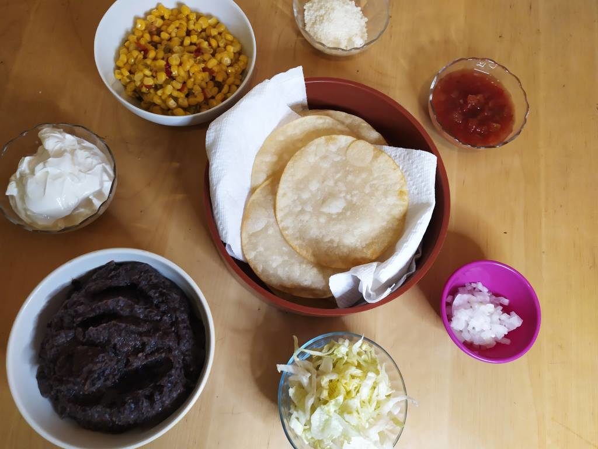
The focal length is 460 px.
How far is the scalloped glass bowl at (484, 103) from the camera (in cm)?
50.7
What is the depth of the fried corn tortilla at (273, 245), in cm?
42.4
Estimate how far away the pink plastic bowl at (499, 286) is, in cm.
43.6
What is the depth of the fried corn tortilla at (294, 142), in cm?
45.5
